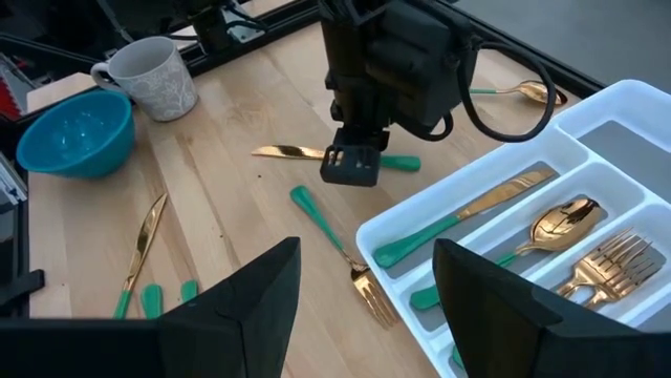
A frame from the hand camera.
Q: Toward which side edge of the image should the green handle located at (404, 163) be moved to line up with the gripper?
A: left
Q: To get the tray located at (602, 145) to the teal handle located at (390, 253), which way does it have to go in the frame: down or up?
A: down
Q: Compared to the green handle located at (404, 163), which way vertically is the teal handle located at (390, 253) in the image, down or up?
A: down
Q: In this photo, is the tray located at (602, 145) on the left or the right side of the gripper?
A: right
Q: If the robot picked up the tray located at (602, 145), which horizontal direction would it need to carry it to reach the teal handle located at (390, 253)?
A: left
